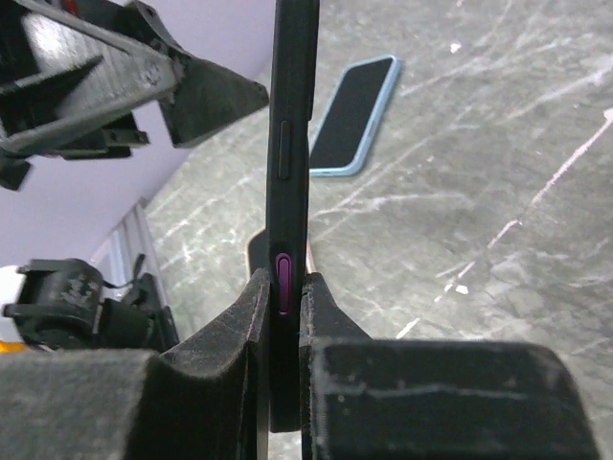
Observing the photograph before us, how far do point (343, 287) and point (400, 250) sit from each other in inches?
2.35

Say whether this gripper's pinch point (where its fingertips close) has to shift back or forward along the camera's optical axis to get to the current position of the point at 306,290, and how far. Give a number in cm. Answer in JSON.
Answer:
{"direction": "back", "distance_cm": 2.6}

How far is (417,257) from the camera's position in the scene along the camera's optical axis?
1.084 feet

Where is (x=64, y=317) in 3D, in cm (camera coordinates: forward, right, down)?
(40.0, -23.3, 8.5)

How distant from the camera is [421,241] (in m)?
0.335

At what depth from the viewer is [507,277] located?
0.279m

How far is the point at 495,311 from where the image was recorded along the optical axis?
0.274m

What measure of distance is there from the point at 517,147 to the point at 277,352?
0.911 ft

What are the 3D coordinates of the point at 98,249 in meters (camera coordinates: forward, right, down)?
(0.741, -0.372, 0.035)

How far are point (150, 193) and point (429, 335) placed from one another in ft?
1.886

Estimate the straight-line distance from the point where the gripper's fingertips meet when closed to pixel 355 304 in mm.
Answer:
207

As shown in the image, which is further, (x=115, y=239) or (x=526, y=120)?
(x=115, y=239)

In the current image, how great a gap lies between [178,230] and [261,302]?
1.696 ft

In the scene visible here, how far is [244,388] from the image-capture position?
7.3 cm

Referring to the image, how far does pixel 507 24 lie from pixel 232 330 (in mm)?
418

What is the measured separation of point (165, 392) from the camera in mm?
43

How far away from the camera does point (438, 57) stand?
0.423 m

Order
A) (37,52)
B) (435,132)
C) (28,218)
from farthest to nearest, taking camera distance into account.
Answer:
1. (28,218)
2. (435,132)
3. (37,52)

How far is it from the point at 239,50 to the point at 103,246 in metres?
0.411

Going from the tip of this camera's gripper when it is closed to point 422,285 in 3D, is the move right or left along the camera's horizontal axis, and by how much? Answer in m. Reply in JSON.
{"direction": "right", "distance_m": 0.093}

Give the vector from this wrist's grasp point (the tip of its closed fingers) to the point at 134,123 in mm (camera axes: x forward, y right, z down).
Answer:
(110, -103, -85)

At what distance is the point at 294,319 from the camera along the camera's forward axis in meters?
0.130

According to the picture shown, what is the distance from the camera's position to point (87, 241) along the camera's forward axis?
2.383 feet

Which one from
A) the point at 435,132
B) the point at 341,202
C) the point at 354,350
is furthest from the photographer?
the point at 341,202

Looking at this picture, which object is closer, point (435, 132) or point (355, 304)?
point (355, 304)

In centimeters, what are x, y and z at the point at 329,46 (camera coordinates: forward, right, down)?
(57.4, 3.1, -25.5)

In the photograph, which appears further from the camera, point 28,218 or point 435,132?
point 28,218
